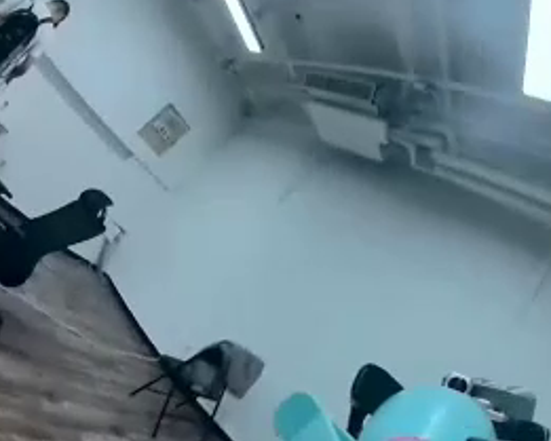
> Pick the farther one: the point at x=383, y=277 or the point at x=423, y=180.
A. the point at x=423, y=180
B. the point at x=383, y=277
A
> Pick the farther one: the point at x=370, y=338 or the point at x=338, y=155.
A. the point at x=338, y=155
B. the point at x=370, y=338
A
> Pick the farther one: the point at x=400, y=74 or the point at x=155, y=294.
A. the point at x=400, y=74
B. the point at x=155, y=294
B
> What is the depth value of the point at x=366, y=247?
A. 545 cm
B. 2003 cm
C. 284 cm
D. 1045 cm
C
